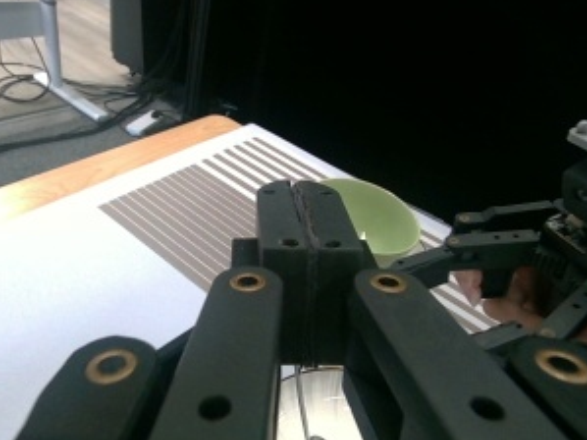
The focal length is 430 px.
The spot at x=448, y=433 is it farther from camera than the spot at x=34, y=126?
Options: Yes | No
No
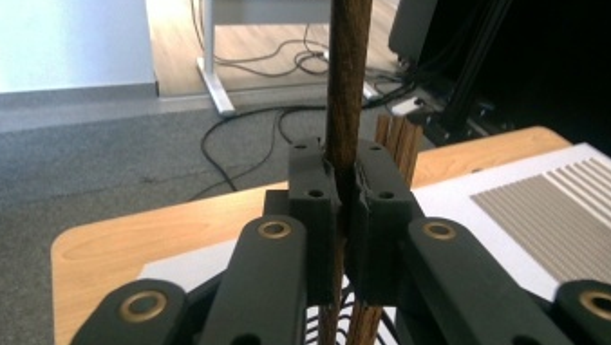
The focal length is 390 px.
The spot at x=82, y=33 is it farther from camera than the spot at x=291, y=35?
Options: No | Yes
No
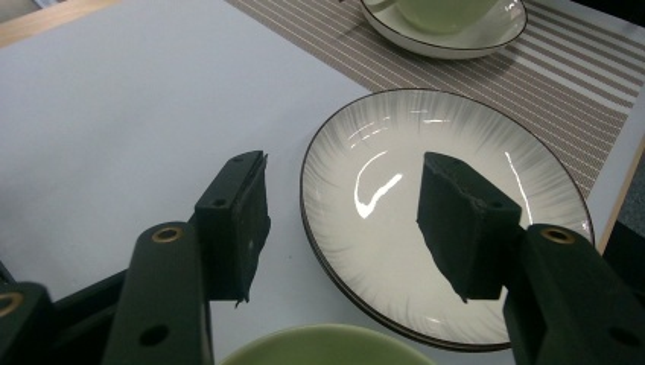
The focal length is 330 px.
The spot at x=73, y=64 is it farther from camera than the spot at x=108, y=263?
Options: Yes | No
Yes
